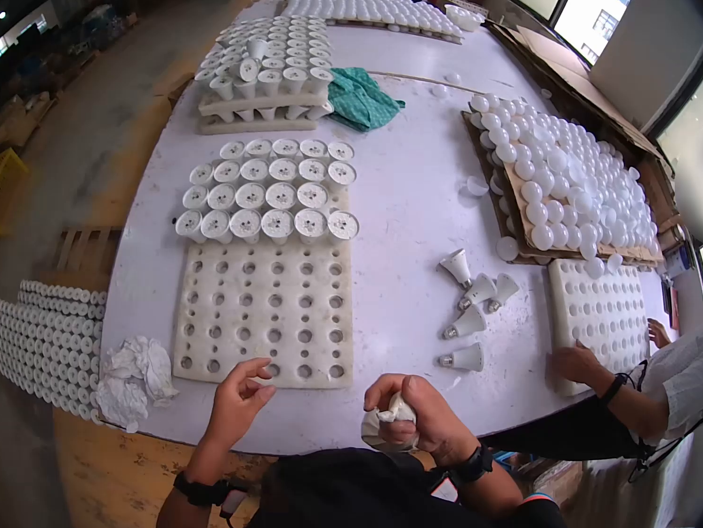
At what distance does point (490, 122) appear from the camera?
2.484ft

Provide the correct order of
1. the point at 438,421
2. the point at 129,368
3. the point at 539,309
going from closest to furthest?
the point at 438,421, the point at 129,368, the point at 539,309

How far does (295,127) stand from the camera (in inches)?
29.80

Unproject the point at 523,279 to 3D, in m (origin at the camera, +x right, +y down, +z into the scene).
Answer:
(0.474, 0.040, 0.695)

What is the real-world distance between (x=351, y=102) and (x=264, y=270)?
22.19 inches

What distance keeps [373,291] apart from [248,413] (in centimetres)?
38.0

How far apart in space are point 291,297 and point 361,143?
19.55 inches

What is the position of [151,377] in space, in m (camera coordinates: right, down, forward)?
(-0.403, 0.231, 0.452)

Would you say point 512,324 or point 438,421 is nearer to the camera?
point 438,421

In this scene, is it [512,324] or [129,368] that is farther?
[512,324]

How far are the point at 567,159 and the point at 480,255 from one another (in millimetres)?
465

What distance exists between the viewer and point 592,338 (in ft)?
1.877

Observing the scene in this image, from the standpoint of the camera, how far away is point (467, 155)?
0.835 m

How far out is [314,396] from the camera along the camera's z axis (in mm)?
517

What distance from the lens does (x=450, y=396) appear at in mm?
568

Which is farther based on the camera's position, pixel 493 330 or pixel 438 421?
pixel 493 330

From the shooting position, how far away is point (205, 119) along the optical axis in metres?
0.722

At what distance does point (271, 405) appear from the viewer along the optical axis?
0.501 m

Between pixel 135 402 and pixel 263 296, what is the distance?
375 mm

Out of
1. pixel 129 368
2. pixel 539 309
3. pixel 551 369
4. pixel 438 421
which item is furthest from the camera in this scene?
pixel 539 309

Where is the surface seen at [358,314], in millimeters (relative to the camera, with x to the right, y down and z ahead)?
(15, 107, 606)

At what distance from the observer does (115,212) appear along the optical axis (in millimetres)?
1283

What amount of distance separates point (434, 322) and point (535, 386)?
338 mm
